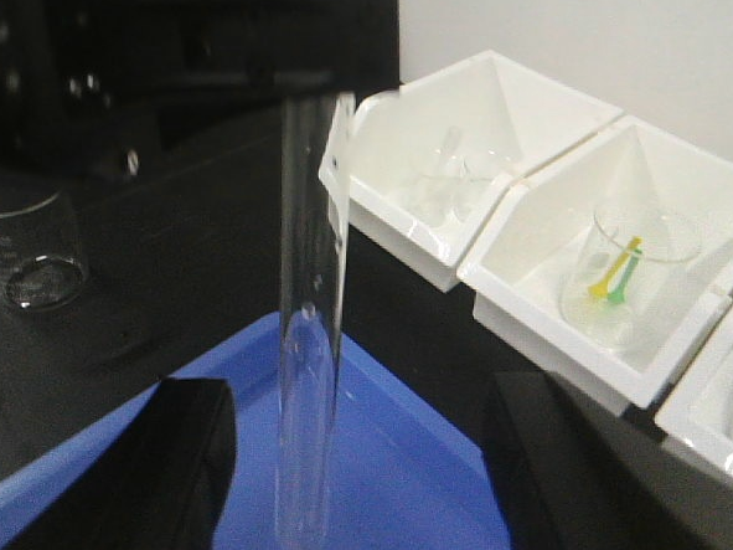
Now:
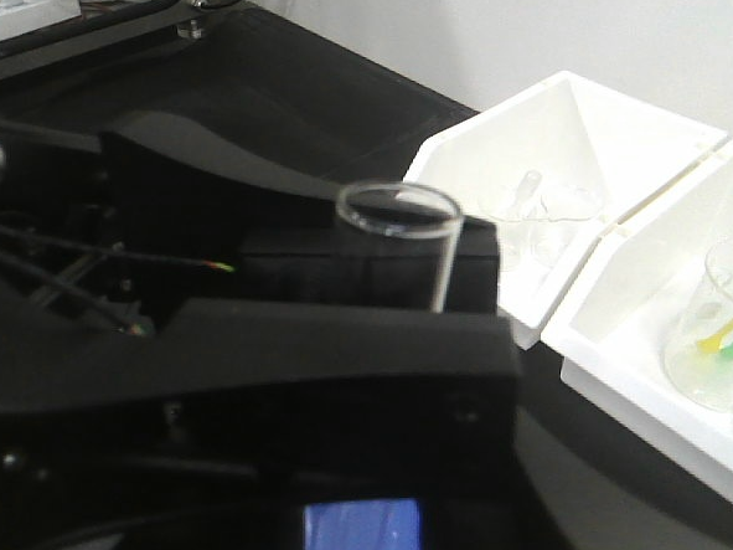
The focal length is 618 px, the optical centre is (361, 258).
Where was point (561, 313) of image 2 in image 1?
[473, 252]
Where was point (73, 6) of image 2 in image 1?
out of view
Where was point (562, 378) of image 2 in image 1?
[474, 315]
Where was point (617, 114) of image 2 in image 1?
[533, 91]
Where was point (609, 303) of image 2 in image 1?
[516, 249]
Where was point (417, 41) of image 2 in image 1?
hidden
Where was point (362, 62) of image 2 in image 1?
hidden
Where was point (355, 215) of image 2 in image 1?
moved
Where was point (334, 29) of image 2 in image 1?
hidden
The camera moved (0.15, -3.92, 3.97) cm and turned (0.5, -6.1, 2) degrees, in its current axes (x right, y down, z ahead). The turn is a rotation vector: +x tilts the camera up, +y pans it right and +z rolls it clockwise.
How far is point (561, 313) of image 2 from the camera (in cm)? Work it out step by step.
In image 1: (473, 252)
Lens distortion: small
Corrected for the turn = (473, 252) rotated by (-0.5, 6.1, -2) degrees = (542, 252)
Shift in y = 252 − 313 = -61 px
Pixels from centre = 252 − 258 = -6 px
Depth = (focal length × move down − pixels from centre × move ahead) ÷ shift = (618 × (-3.92) − (-6) × 3.97) ÷ (-61) = (-2422.56 − (-23.82)) ÷ (-61) = -2398.74 ÷ (-61) = 39.3 cm
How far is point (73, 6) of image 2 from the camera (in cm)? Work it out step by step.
In image 1: out of view, so can't triangulate
Depth by eye ≈ 77.8 cm
